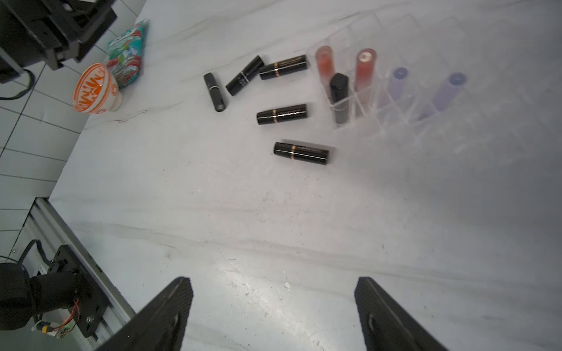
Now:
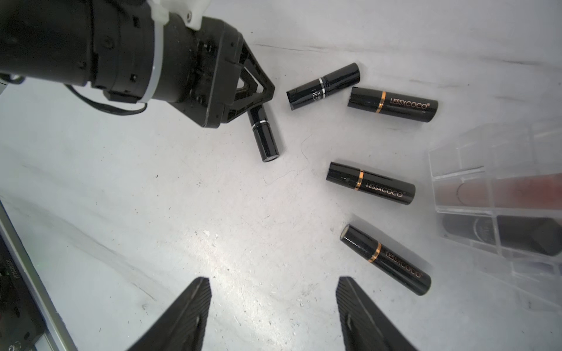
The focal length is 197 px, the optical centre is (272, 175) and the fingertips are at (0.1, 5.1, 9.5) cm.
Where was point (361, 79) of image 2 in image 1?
[264, 62]
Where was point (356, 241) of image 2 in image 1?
[281, 148]
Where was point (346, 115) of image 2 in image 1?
[264, 85]
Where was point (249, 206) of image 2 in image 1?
[221, 163]
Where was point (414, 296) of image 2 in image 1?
[325, 168]
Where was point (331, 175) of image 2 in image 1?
[259, 119]
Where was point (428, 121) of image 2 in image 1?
[307, 67]
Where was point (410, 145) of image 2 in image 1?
[304, 85]
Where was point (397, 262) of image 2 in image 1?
[306, 149]
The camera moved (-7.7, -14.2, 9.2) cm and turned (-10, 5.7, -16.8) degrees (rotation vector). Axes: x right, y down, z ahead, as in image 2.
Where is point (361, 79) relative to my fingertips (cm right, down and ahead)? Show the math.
Match in image 1: (264, 62)
Lens distortion: small
Without the rotation = (264, 62) rotated by (10, -5.7, 16.8) degrees = (285, 11)
Shift in x = 285 - 361 = -76 px
Pixels from centre = 285 - 272 = 13 px
Depth = (focal length * move right - pixels from centre * move ahead) / shift = (197 * (-7.7) - 13 * 9.2) / (-76) = (-1516.9 - 119.6) / (-76) = -1636.5 / (-76) = 21.5 cm
Right of the camera ≈ 9.7 cm
Down from the camera ≈ -9.9 cm
Offset = (right, down, depth) - fingertips = (9.7, -9.9, 21.5) - (0.1, 5.1, 9.5) = (9.6, -15.0, 12.0) cm
Would closing now pinch that exact spot? no
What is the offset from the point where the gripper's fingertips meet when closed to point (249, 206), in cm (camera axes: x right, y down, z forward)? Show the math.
Match in image 1: (221, 163)
Lens distortion: small
Without the rotation = (221, 163) rotated by (10, -5.7, 16.8) degrees = (209, 109)
Shift in y = 109 - 206 = -97 px
Pixels from centre = 109 - 175 = -66 px
Depth = (focal length * move down - pixels from centre * move ahead) / shift = (197 * (-14.2) - (-66) * 9.2) / (-97) = (-2797.4 - (-607.2)) / (-97) = -2190.2 / (-97) = 22.6 cm
Right of the camera ≈ -2.7 cm
Down from the camera ≈ 3.4 cm
Offset = (right, down, depth) - fingertips = (-2.7, 3.4, 22.6) - (0.1, 5.1, 9.5) = (-2.8, -1.7, 13.1) cm
Would closing now pinch that exact spot? no
